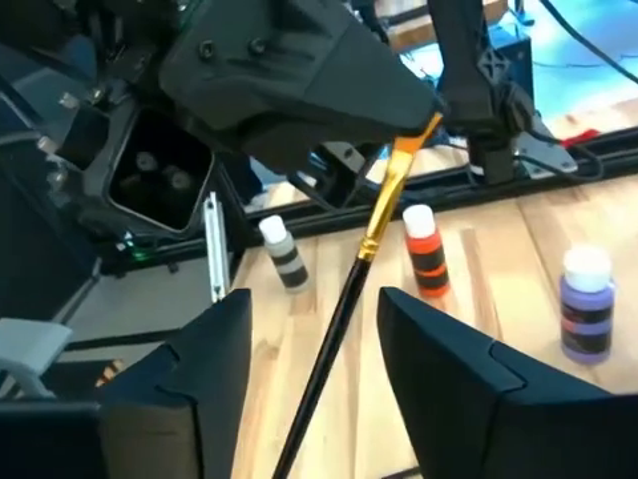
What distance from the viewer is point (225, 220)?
24.26 inches

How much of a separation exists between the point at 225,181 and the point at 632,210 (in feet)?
1.558

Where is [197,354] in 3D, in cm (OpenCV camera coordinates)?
(-2.0, 1.9, 6.9)

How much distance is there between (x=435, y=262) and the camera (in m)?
0.436

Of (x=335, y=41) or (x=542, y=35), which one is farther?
(x=542, y=35)

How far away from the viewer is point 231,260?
627 millimetres

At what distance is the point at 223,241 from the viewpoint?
597mm

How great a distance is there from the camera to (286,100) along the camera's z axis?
0.125 m

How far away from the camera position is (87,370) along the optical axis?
184.1 cm

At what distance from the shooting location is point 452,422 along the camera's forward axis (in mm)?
74

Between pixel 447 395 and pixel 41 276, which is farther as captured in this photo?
pixel 41 276

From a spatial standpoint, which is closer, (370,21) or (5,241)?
(370,21)

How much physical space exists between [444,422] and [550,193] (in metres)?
0.534

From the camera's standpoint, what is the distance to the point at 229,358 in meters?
0.077

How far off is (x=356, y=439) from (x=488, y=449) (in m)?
0.330

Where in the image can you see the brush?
[359,272]

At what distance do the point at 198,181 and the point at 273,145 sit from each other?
0.042 m

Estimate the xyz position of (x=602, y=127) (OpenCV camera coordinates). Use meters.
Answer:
(0.372, -0.148, 0.596)
